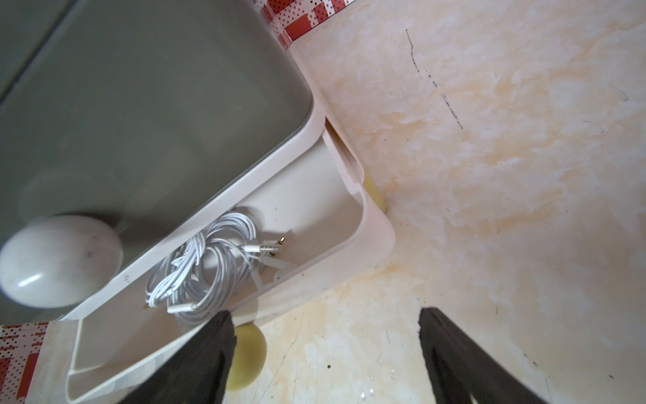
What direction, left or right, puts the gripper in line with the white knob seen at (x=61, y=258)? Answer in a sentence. In the photo, the white knob seen at (x=61, y=258) is found to the left of the gripper.
